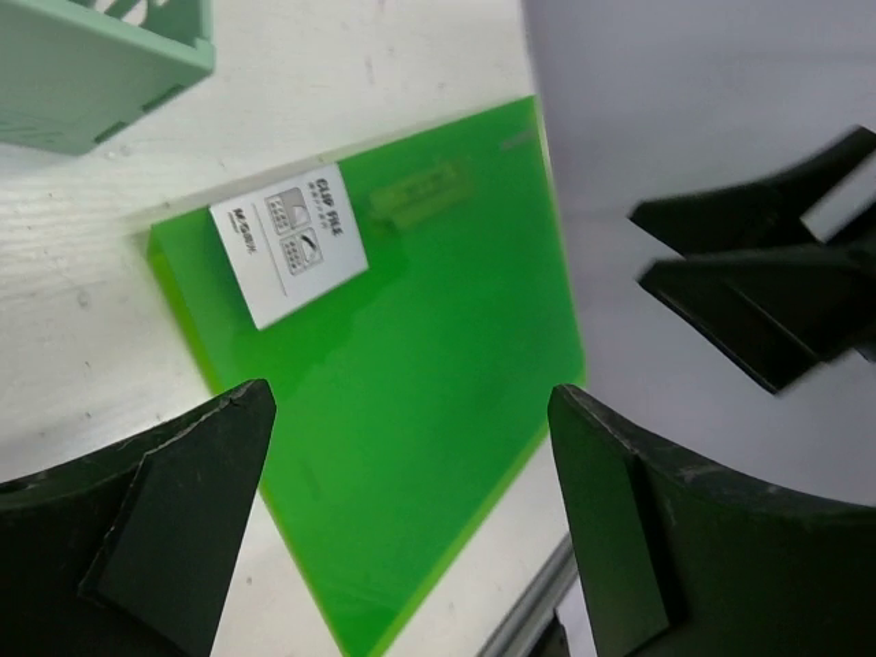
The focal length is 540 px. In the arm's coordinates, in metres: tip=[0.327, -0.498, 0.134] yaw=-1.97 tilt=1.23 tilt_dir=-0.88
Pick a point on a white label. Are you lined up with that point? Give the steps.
White label: at (290, 233)
Where the gripper would land, going straight down: (203, 392)
Gap right in the picture ~ 0.026 m
Gap up in the picture ~ 0.069 m
Picture right, in the arm's axes = (cos(yaw), sin(yaw)) = (cos(-1.97), sin(-1.97)) = (-0.389, -0.921)
Picture up, in the arm's axes = (-sin(yaw), cos(yaw)) = (0.921, -0.389)
Move = gap right * picture right + gap up * picture up = 0.026 * (-0.389, -0.921) + 0.069 * (0.921, -0.389) = (0.053, -0.051) m
New position = tip + move = (0.327, -0.498) + (0.053, -0.051) = (0.380, -0.549) m
Length of the move = sqrt(0.053**2 + (-0.051)**2) = 0.074 m
Lined up (within 0.02 m)? 0.074 >= 0.02, so no
